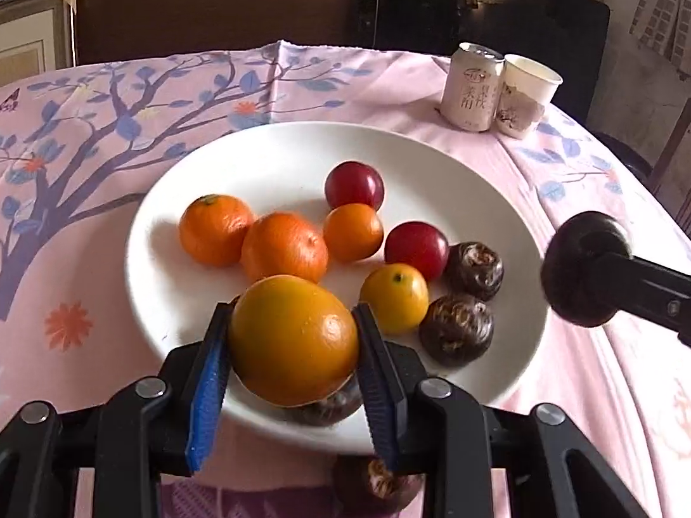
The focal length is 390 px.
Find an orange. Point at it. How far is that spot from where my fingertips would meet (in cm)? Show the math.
Where the fingertips would meet: at (290, 320), depth ≈ 13.1 cm
Orange: at (291, 335), depth ≈ 9.5 cm
Forward = object depth − fingertip depth = 9.5 − 13.1 = -3.6 cm
Right of the fingertips ≈ 0.0 cm
Down from the fingertips ≈ -0.6 cm
Distance = √(forward² + right² + down²) = √((-3.6)² + 0.0² + (-0.6)²) = 3.6 cm
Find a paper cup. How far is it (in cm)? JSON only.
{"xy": [530, 83], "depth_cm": 34.5}
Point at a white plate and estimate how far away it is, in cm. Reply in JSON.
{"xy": [273, 166], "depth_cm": 29.9}
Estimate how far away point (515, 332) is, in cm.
18.4
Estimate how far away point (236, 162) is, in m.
0.288
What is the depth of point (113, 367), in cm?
18.5
